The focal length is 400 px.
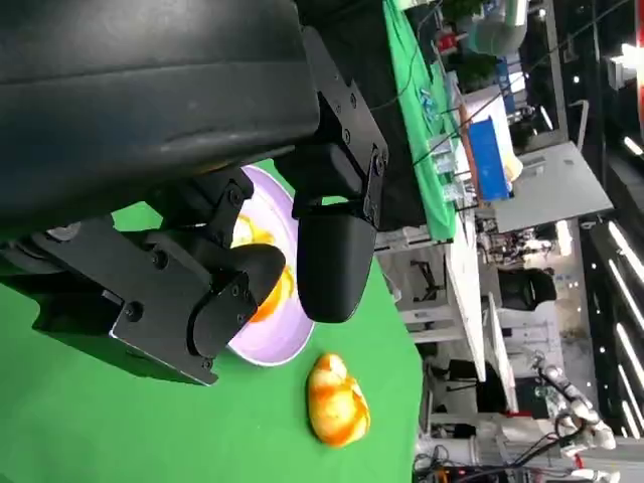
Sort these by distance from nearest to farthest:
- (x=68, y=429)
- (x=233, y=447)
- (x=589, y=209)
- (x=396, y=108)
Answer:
(x=68, y=429) < (x=233, y=447) < (x=396, y=108) < (x=589, y=209)

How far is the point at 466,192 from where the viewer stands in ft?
3.81

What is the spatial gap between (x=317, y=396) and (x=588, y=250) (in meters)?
4.68

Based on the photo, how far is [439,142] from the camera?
3.482ft

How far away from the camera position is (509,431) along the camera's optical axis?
2.40 m

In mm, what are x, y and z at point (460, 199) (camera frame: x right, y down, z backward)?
(398, -130, -1187)

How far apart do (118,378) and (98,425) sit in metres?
0.03

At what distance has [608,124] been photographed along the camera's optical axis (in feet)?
15.39

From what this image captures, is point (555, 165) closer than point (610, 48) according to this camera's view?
Yes

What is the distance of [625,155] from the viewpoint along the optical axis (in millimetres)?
4697

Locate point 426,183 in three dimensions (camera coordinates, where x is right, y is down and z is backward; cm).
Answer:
(27.4, -16.6, -110.2)

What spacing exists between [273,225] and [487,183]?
33.73 inches

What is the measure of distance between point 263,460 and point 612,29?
5718 millimetres

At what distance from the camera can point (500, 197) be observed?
1.13m

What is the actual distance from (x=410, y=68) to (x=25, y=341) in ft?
3.38

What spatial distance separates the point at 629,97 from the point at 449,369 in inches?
153.27

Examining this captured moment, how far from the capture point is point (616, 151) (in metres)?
4.73

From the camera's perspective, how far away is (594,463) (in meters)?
2.14

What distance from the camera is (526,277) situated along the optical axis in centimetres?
338.2

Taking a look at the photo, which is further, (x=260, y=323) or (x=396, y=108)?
(x=396, y=108)

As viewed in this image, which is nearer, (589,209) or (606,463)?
(589,209)

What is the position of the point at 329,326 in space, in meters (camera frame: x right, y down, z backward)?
(0.003, 0.111, -0.527)

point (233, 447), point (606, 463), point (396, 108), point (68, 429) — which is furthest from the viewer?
point (606, 463)
